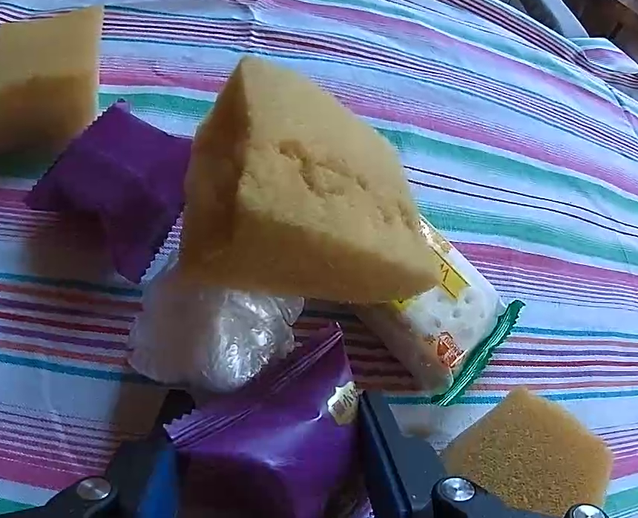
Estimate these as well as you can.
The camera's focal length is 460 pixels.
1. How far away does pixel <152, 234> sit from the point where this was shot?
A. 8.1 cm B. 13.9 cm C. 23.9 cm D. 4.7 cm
B
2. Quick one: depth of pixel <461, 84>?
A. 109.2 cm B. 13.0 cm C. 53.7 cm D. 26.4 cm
D
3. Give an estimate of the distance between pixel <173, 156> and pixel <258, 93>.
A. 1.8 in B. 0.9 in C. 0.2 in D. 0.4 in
A
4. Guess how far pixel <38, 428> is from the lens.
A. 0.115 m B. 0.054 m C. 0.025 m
A
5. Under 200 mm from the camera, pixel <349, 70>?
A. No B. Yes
A
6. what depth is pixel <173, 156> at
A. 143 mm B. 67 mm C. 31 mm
A
